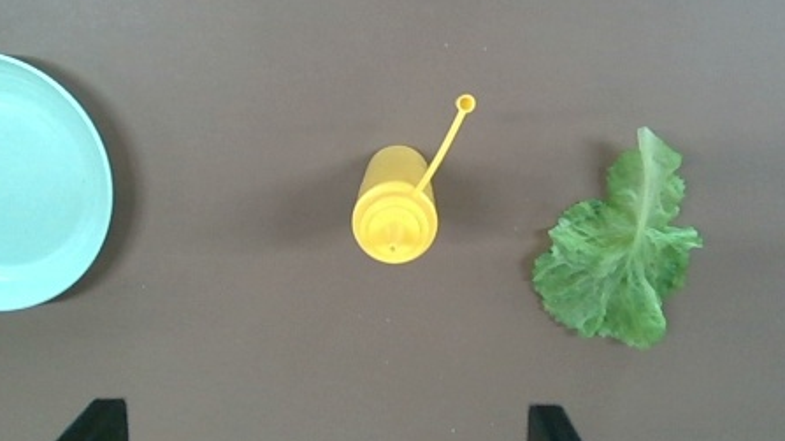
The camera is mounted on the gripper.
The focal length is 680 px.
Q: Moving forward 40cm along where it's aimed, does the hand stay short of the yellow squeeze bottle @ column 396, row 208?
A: No.
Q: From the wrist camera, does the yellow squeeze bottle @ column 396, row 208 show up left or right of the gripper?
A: Right.
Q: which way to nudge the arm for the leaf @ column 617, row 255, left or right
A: Right.
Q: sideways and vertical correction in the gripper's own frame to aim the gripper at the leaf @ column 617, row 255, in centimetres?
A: 19.1cm to the right; 4.2cm down.
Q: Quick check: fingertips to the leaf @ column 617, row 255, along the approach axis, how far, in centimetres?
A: 33.5cm.
